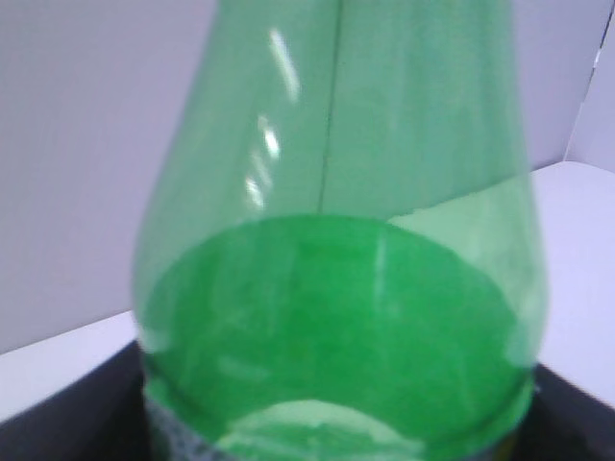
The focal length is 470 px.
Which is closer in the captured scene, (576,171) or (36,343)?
(36,343)

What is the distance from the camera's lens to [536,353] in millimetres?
291

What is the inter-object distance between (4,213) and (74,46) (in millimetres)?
88

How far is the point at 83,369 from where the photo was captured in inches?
9.80

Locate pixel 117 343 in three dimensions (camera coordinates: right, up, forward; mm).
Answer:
(-106, -72, 267)

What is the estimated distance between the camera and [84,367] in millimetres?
250

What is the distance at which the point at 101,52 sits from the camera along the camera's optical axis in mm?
230

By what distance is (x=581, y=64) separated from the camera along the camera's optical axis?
526mm

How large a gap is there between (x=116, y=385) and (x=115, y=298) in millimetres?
224

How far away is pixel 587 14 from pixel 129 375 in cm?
56.3

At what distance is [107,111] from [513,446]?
0.23 metres

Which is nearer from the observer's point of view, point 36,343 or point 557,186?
point 36,343

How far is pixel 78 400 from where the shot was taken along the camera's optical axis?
76 millimetres

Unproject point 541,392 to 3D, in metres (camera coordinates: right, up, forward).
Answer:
(0.039, -0.030, 0.080)

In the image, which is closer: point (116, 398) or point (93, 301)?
point (116, 398)

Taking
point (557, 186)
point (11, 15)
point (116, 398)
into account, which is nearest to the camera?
point (116, 398)

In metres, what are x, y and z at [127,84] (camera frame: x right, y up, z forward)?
(-0.092, 0.066, 0.243)

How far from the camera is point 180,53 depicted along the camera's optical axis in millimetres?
254

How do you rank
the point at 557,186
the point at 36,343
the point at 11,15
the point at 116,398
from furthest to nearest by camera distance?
the point at 557,186 > the point at 36,343 > the point at 11,15 > the point at 116,398

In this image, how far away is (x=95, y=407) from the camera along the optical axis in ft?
0.24

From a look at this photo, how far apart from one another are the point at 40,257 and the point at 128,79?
4.12 inches

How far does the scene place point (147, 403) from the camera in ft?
0.29

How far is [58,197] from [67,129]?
0.04 metres
